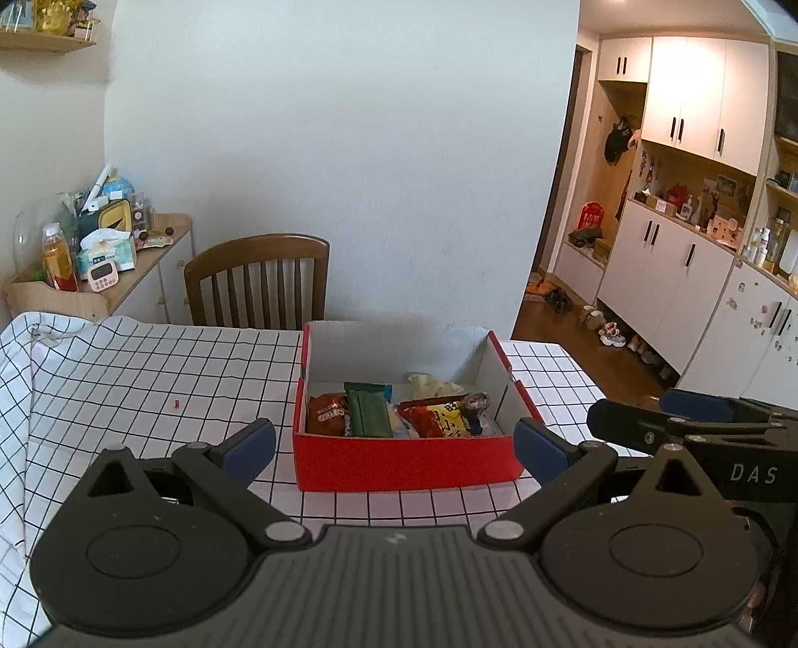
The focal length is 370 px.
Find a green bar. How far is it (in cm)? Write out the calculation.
Position in the image: (368, 411)
Edge pixels: (350, 416), (387, 412)
Size in pixels = √((387 − 350)² + (416 − 412)²) = 37 px
True size ≈ 4.5 cm
Depth = focal length × true size / size in pixels = 370 × 4.5 / 37 = 45.0 cm
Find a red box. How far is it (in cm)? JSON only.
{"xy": [404, 464], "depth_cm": 38.4}
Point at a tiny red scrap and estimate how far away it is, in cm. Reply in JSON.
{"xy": [176, 404], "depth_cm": 48.1}
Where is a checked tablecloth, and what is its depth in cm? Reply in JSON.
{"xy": [125, 389], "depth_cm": 48.0}
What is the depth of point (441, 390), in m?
0.530
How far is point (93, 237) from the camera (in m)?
0.690
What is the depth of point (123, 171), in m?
0.950
